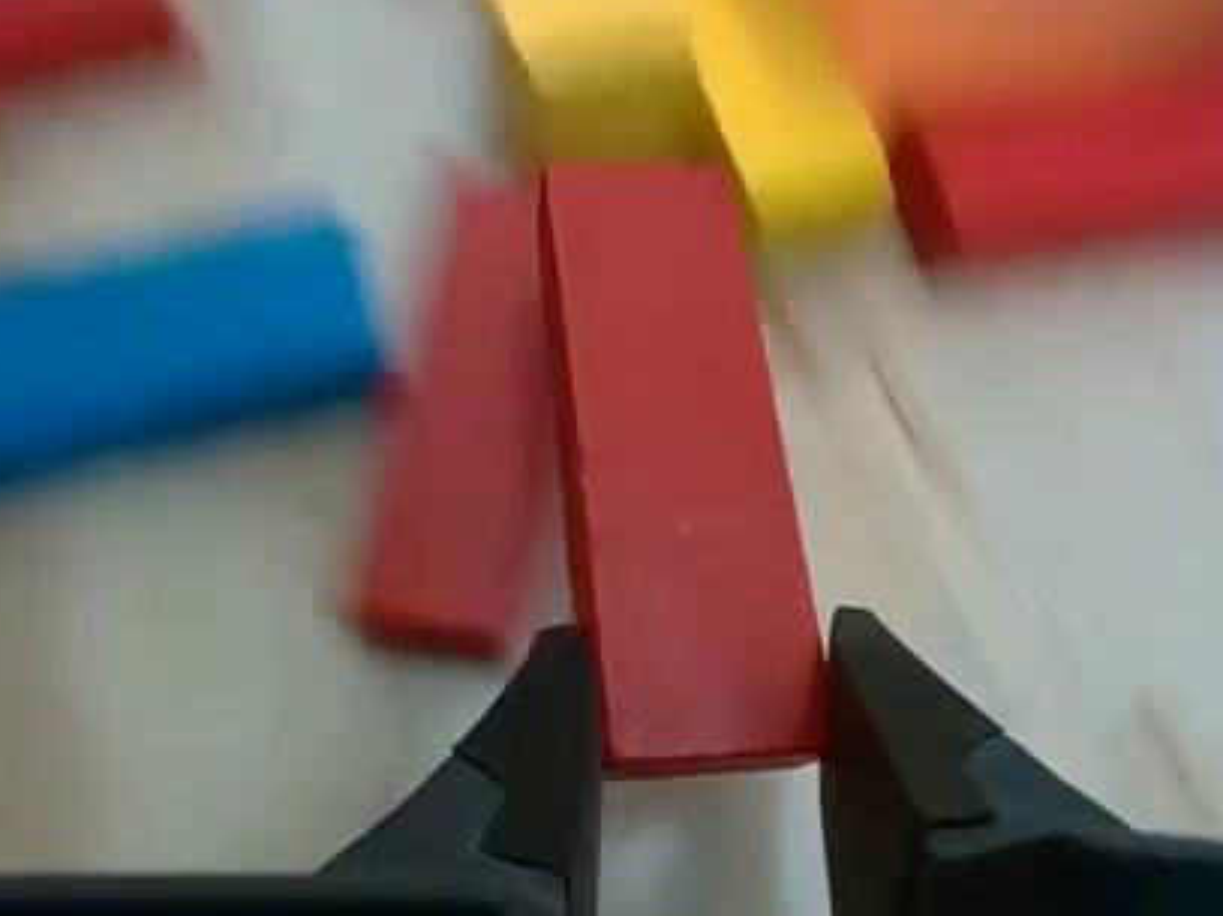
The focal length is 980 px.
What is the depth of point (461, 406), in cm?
13.8
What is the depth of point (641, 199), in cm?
12.4
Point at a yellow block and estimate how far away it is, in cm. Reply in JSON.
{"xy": [782, 100], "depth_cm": 15.9}
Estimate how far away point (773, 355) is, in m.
0.158
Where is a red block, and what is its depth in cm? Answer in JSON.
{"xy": [683, 521], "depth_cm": 10.7}
